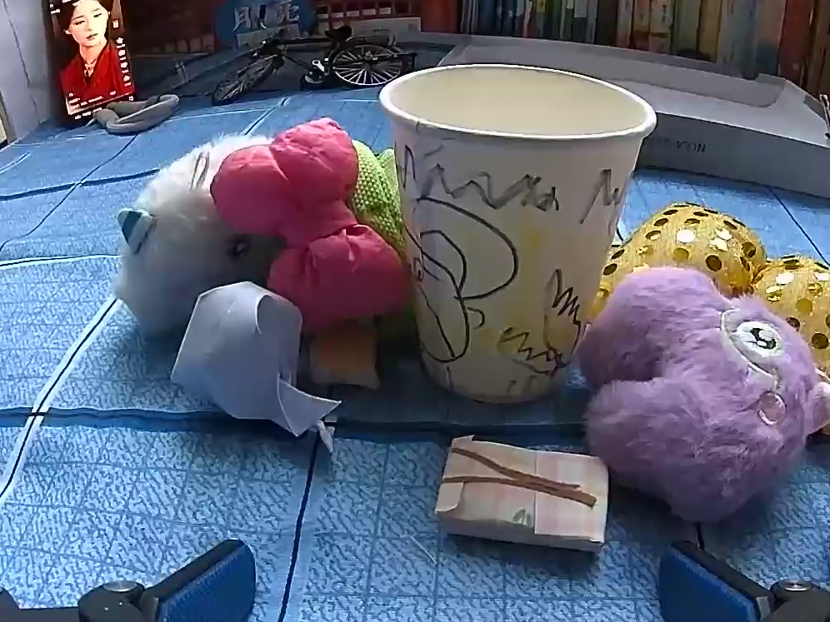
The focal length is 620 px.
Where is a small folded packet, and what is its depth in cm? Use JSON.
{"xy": [524, 495], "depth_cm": 15.8}
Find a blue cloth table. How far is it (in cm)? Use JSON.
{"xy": [49, 458], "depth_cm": 17.3}
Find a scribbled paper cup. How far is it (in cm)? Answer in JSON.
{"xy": [516, 233], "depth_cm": 15.2}
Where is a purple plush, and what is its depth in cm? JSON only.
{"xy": [703, 391], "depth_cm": 15.4}
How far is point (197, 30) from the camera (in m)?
0.510
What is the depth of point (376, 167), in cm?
18.9
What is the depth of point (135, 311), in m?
0.205
